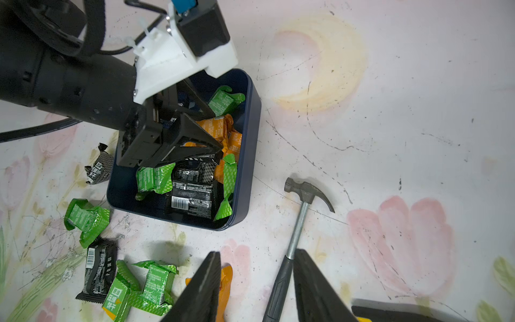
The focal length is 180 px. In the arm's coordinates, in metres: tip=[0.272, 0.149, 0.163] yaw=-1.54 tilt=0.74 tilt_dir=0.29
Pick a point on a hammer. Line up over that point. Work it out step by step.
Hammer: pixel (299, 220)
Where the gripper would land: (282, 229)
Error right in the image: about 0.021 m
Error up in the image: about 0.011 m
Image right, in the arm's axes = (cos(yaw), sin(yaw)) = (cos(-1.54), sin(-1.54)) = (0.031, -1.000)
Image up, in the arm's axes = (-sin(yaw), cos(yaw)) = (1.000, 0.031)
Move = error right * image right + error up * image up = 0.021 * (0.031, -1.000) + 0.011 * (1.000, 0.031) = (0.012, -0.021) m
Goal = tip + move = (0.272, 0.149) + (0.012, -0.021) = (0.284, 0.128) m
Length of the move = sqrt(0.012^2 + (-0.021)^2) = 0.024 m
Lined up to begin with (within 0.02 m)? 0.024 >= 0.02, so no
